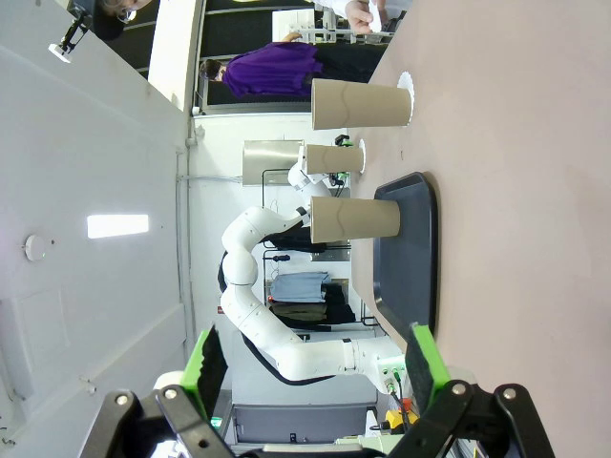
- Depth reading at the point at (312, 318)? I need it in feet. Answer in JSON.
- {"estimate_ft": 13.0}
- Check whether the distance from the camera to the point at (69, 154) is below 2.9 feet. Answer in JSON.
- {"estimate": false}
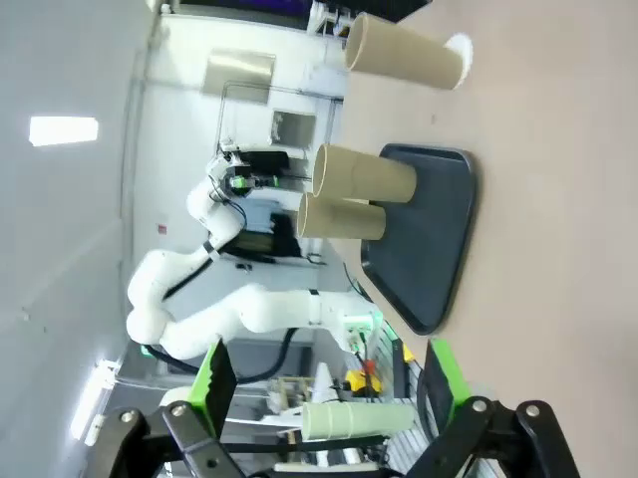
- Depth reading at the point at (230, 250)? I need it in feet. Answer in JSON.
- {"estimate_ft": 13.0}
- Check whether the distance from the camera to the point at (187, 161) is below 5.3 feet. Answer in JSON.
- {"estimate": false}
